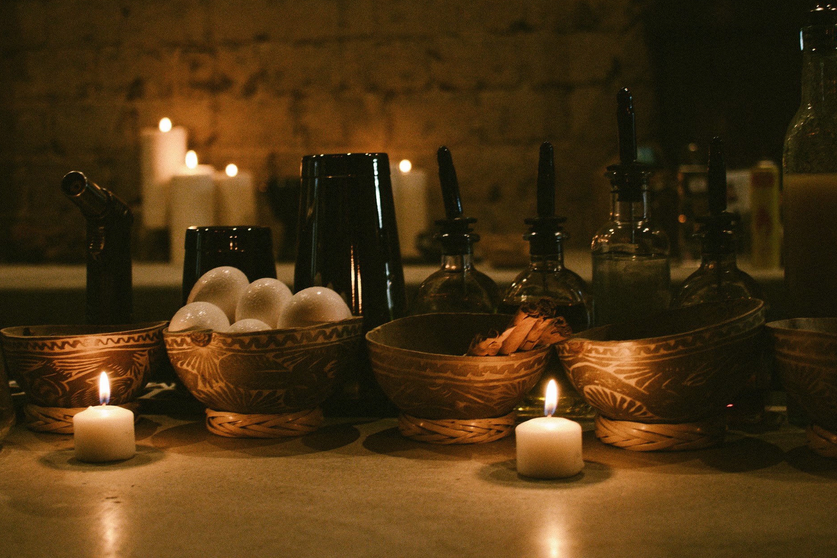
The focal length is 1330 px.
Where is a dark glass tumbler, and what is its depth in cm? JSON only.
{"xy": [351, 249], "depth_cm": 92.3}
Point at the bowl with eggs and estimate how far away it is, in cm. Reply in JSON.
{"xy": [260, 352], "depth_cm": 80.8}
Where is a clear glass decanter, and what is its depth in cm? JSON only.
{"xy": [552, 291], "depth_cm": 88.3}
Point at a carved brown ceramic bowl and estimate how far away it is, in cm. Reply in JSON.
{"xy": [668, 362], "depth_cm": 77.2}
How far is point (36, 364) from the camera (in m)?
0.851
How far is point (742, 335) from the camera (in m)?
0.776
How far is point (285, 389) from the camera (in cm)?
82.6
